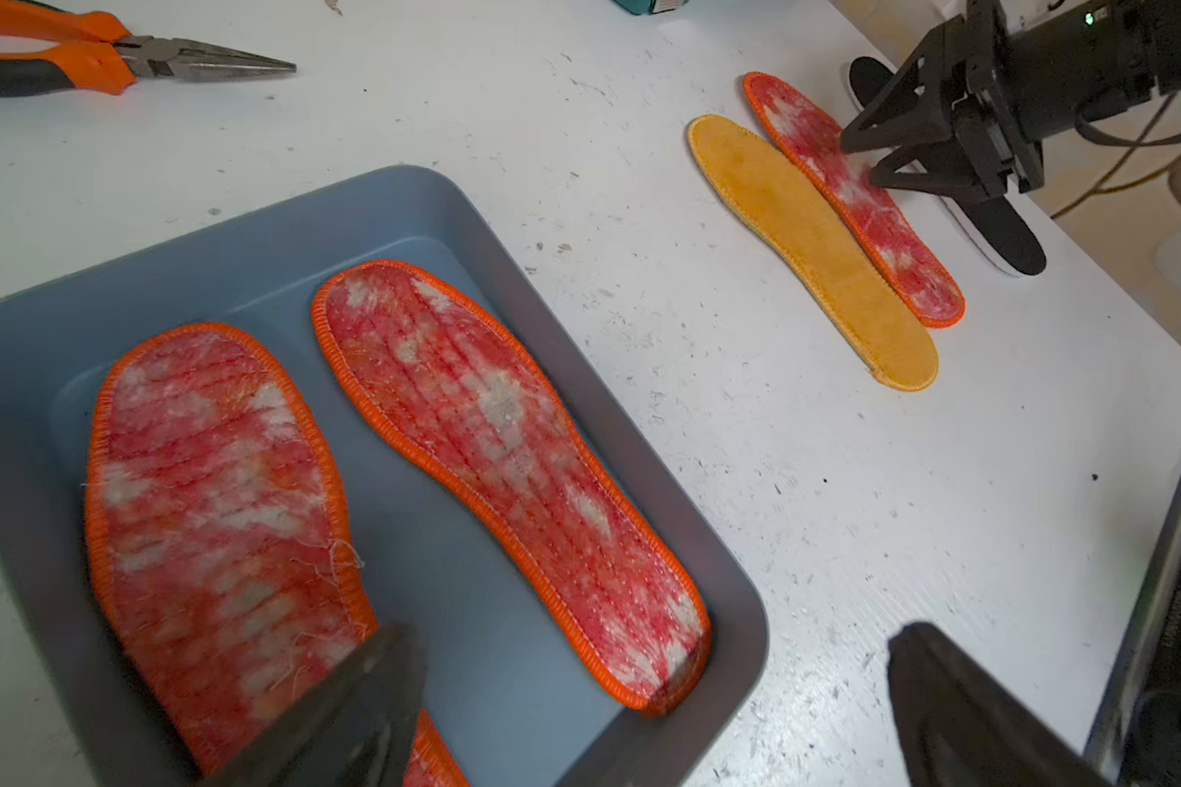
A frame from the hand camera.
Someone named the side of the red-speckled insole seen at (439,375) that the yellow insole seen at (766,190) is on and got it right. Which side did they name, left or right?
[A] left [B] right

[B]

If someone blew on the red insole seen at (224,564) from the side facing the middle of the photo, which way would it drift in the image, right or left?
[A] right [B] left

[B]

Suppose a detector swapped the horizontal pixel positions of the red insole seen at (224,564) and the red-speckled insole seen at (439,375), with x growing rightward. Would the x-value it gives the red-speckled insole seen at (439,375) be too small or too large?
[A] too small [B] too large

[A]

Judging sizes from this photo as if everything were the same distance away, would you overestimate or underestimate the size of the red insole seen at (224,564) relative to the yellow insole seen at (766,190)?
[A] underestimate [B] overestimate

[B]

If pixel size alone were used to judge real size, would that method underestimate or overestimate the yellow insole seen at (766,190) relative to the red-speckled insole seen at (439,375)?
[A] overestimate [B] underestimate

[B]

